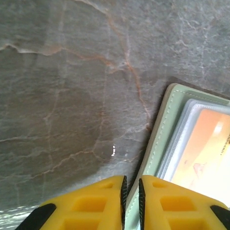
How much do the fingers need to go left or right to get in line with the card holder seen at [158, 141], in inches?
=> Should be 0.6 in right.
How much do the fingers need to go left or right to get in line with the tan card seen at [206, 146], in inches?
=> Should be 2.0 in right.
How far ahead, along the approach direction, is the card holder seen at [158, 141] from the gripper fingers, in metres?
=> Estimated 0.022 m.
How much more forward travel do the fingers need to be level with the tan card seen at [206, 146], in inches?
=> That'd be 1.5 in.
